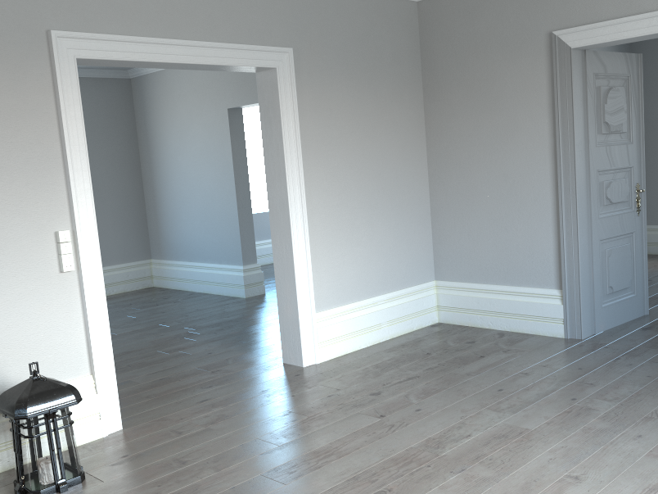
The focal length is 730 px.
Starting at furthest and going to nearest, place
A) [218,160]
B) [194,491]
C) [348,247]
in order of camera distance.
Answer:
[218,160] > [348,247] > [194,491]

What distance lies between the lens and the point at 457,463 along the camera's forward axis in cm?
331

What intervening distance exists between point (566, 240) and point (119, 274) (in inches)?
233

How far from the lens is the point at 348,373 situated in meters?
4.89

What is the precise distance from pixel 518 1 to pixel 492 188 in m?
1.38

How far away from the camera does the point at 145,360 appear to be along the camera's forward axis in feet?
18.7

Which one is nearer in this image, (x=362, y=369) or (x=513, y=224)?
(x=362, y=369)

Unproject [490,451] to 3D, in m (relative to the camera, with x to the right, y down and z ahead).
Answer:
(0.77, 0.97, 3.40)

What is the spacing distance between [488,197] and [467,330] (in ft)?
3.53

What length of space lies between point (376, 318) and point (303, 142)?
4.87ft

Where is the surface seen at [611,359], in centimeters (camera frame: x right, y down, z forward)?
(185, 73, 466)

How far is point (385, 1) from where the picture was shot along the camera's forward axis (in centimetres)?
564

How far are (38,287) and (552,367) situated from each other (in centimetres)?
310

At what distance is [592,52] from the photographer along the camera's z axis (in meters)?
5.12

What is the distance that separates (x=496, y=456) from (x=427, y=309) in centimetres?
274

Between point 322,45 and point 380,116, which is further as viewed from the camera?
point 380,116

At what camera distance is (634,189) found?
5.57m

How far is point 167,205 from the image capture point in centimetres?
908

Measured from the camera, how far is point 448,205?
234 inches

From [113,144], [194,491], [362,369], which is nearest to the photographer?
[194,491]

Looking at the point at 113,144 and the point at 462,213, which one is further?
the point at 113,144

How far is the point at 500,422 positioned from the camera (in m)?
3.76

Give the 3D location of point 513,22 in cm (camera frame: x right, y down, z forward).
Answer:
(135, -164, 528)
